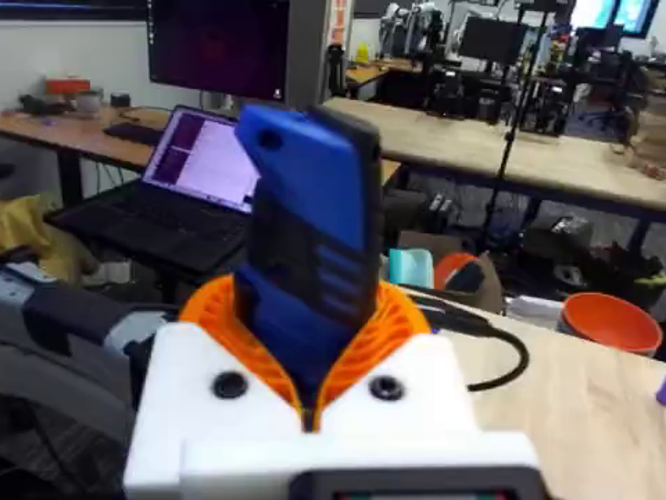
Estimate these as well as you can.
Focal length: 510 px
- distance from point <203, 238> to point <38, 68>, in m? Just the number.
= 1.60
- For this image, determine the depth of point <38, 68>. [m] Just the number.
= 1.97
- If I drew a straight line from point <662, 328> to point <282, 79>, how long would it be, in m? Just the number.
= 1.79
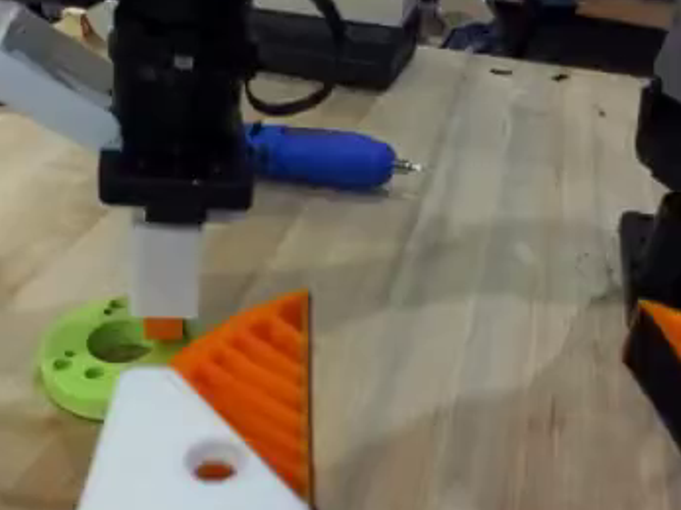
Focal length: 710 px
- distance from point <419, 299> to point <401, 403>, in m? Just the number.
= 0.10
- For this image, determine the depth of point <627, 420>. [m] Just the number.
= 0.40
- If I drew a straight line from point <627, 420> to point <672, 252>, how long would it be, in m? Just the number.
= 0.12
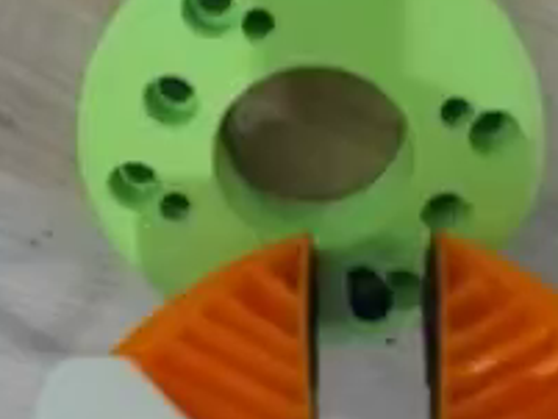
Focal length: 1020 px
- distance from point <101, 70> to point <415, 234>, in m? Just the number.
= 0.07
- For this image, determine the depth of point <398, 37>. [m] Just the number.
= 0.18
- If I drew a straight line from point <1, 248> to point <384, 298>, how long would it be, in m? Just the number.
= 0.08
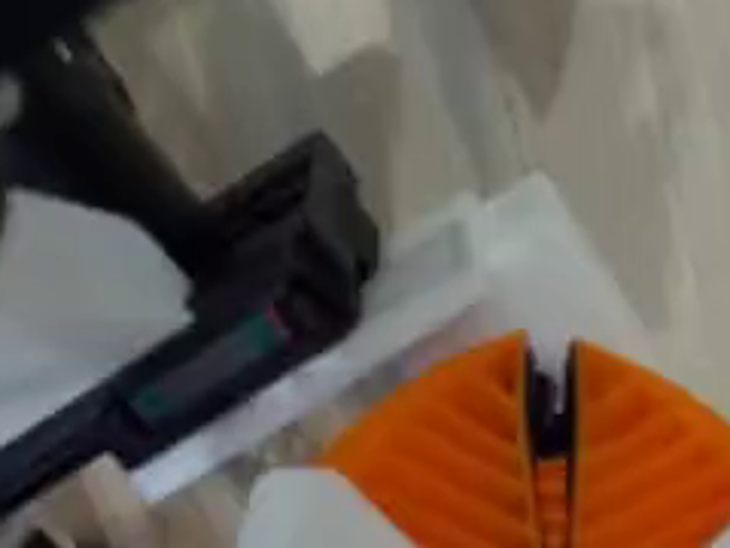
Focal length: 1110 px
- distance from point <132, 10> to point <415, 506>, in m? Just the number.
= 0.25
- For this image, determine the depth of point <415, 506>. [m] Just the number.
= 0.16
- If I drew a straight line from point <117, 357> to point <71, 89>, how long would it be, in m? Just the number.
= 0.04
